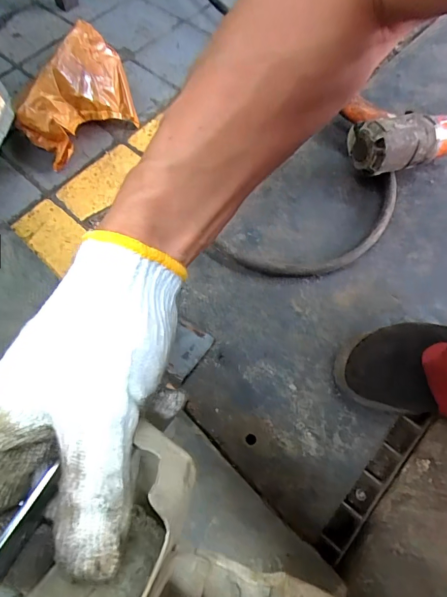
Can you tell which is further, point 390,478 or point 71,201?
point 71,201

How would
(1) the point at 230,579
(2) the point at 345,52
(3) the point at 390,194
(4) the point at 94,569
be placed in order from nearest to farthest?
(4) the point at 94,569 < (1) the point at 230,579 < (2) the point at 345,52 < (3) the point at 390,194

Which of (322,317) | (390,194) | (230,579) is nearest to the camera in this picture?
(230,579)

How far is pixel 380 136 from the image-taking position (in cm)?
54.9

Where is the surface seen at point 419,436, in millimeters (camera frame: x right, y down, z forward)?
(235, 165, 476)

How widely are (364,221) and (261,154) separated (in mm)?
409

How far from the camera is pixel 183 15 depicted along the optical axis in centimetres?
79.8

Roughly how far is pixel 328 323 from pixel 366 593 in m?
0.293

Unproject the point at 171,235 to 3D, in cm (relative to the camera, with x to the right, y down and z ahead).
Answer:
(-2.7, -3.3, 20.9)

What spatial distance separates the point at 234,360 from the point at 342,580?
0.841 feet

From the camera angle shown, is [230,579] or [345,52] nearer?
[230,579]

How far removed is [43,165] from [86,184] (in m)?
0.084

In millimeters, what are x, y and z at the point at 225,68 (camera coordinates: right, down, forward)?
(1, -125, 217)

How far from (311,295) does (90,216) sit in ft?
1.155

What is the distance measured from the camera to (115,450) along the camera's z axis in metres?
0.165

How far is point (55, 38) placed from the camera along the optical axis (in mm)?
804

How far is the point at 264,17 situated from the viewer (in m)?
0.214

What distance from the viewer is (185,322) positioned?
21.14 inches

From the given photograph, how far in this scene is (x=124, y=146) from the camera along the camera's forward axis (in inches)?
25.83

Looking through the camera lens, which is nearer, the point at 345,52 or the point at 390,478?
the point at 345,52

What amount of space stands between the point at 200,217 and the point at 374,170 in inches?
17.66

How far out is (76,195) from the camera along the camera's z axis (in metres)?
0.620

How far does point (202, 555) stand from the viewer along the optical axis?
0.185 m
